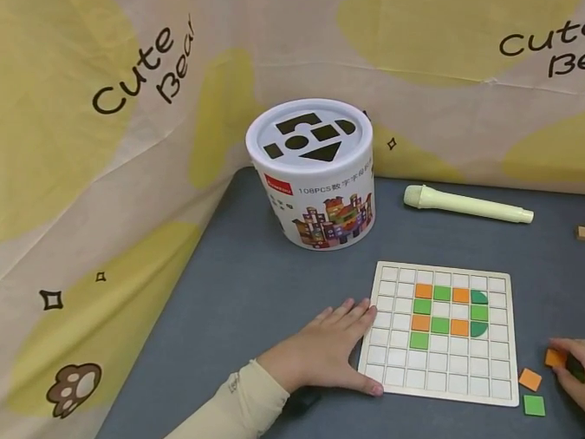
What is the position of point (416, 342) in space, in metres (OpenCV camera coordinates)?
(0.182, 0.204, 0.588)

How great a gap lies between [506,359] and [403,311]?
16.9cm

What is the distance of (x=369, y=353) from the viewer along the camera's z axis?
1.935 feet

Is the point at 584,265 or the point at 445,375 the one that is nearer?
the point at 445,375

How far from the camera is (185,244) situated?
77.0 cm

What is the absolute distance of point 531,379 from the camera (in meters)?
0.517

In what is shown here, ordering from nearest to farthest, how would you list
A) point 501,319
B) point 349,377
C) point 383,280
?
1. point 349,377
2. point 501,319
3. point 383,280

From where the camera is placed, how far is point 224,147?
31.22 inches

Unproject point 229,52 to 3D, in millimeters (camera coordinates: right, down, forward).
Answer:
(-93, -285, 666)

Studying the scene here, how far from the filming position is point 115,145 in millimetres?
530

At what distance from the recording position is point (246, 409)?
1.547ft

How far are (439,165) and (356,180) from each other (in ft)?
0.698

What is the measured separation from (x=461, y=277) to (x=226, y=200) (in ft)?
1.524

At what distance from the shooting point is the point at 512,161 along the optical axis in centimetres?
64.9

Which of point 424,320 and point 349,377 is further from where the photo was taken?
point 424,320

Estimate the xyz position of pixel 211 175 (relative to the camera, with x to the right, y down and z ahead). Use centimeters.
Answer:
(-13.8, -8.7, 78.3)

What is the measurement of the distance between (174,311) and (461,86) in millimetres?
588

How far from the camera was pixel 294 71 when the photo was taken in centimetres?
63.8

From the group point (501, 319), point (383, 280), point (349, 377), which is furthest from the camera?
point (383, 280)

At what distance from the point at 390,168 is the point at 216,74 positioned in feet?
1.095

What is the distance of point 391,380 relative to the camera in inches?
22.13

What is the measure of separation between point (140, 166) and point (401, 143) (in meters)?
0.404

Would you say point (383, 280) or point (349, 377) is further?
point (383, 280)
